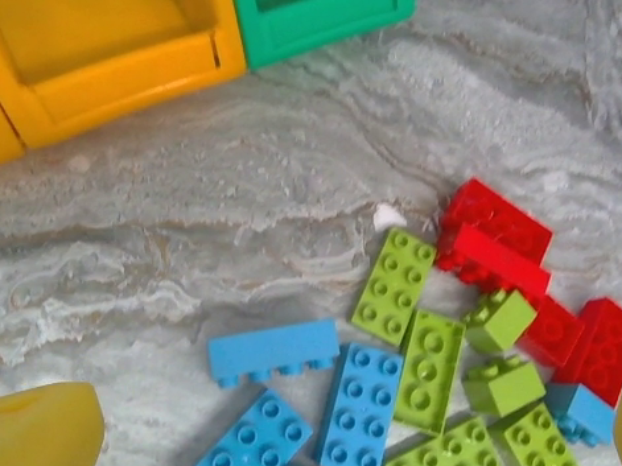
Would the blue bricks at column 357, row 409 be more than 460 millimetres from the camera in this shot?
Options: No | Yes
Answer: No
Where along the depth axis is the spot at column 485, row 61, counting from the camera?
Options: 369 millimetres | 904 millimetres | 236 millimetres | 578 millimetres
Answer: 369 millimetres
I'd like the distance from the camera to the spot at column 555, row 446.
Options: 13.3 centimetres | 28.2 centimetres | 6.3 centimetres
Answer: 28.2 centimetres
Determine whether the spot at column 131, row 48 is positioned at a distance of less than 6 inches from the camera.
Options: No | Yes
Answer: No
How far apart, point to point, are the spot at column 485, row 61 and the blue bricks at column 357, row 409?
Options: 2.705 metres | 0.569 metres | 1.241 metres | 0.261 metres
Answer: 0.261 metres
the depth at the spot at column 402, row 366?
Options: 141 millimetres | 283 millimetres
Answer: 283 millimetres
